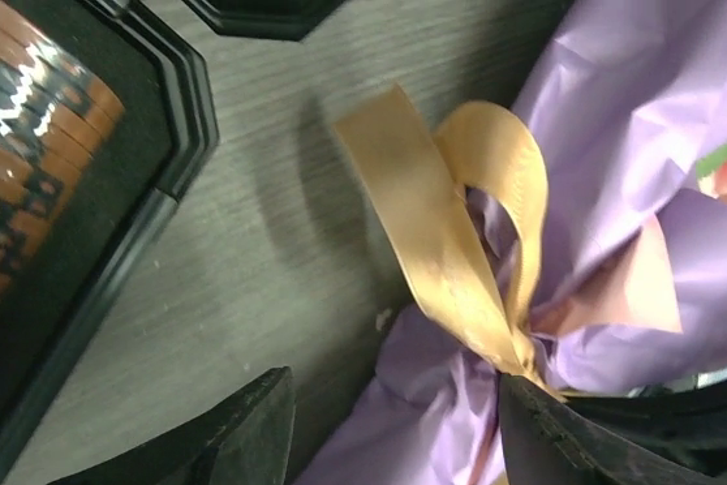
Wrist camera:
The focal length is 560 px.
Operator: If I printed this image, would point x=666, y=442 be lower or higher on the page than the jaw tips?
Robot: lower
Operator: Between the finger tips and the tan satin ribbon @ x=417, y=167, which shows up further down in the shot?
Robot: the finger tips
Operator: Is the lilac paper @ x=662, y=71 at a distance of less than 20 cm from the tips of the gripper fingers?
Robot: yes
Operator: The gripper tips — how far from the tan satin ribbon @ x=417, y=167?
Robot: roughly 6.0 cm
